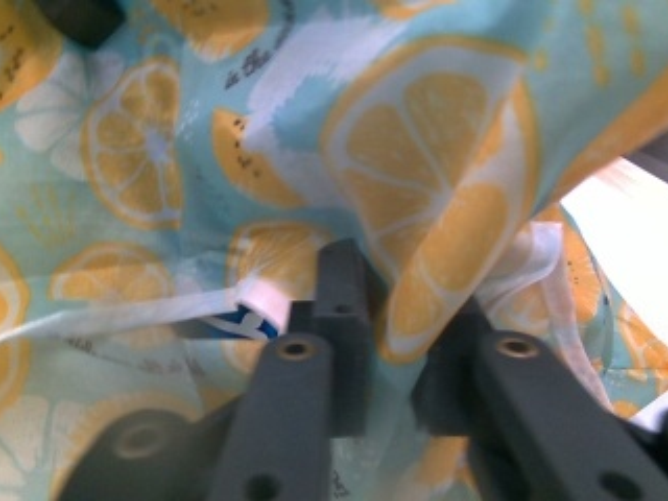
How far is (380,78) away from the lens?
3.25 inches

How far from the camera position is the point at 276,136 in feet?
0.311

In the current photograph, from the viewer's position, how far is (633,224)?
13.90 inches

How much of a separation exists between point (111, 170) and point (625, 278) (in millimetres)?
326

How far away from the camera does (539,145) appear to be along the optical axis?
0.068 meters

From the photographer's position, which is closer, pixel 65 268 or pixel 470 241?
pixel 470 241

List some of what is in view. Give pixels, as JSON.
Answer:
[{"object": "white handle strap", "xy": [105, 314]}]

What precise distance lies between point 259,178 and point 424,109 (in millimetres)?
40

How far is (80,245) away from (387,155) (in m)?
0.087

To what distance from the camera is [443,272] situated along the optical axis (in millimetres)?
77

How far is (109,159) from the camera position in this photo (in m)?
0.130

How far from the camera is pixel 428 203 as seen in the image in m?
0.089

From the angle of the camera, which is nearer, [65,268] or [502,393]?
[502,393]

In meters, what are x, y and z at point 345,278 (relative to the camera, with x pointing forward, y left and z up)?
(0.089, -0.002, -0.005)

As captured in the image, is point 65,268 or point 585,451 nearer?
point 585,451

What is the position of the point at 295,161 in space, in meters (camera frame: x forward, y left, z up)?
(0.096, 0.008, 0.019)

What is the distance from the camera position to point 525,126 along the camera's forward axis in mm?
68

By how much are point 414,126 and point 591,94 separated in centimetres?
3.0
